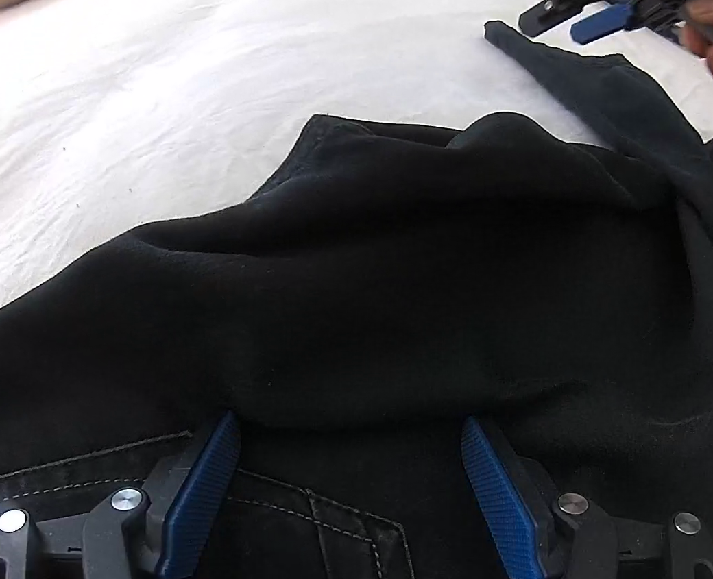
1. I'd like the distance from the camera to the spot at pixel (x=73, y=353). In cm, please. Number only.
10.2
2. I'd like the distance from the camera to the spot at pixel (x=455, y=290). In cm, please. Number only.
12.0
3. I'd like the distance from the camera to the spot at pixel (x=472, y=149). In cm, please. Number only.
12.1
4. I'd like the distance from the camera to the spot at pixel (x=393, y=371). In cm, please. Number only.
10.9
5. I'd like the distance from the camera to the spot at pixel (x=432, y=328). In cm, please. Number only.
11.5
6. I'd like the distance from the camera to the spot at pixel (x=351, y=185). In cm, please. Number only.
11.5
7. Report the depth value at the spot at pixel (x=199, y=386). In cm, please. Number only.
10.4
